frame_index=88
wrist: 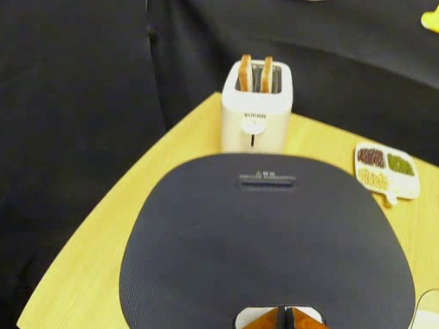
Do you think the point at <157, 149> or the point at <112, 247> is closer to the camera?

the point at <112, 247>

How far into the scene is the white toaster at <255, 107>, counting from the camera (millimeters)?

408 mm

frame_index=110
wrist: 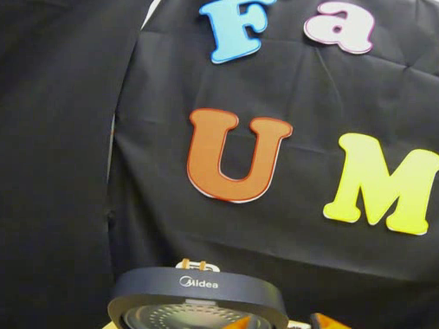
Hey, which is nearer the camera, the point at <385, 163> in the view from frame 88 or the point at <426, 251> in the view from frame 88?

the point at <426, 251> in the view from frame 88

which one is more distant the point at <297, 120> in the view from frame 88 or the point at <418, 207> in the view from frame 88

the point at <297, 120> in the view from frame 88

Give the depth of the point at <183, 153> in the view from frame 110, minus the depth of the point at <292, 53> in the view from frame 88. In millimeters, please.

240 mm

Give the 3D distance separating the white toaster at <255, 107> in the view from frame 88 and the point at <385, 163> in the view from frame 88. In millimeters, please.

323 mm

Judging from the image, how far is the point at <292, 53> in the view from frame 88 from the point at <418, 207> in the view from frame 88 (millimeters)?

499 mm

